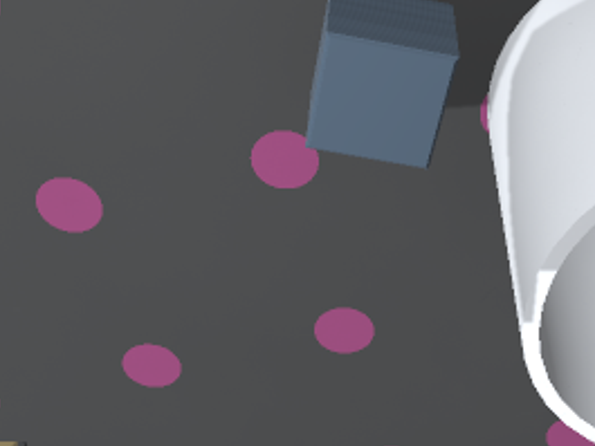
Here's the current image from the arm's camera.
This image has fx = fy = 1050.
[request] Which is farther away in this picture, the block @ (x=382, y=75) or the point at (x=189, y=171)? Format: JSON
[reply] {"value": "point at (x=189, y=171)"}
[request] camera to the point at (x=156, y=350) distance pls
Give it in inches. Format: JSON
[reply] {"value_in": 12.0}
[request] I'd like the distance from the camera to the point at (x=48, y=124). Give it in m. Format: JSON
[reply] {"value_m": 0.263}
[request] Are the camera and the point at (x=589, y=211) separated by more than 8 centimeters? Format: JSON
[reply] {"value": true}
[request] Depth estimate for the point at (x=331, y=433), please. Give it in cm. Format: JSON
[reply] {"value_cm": 32.0}
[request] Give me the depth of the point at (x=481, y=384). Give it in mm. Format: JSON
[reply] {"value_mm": 304}
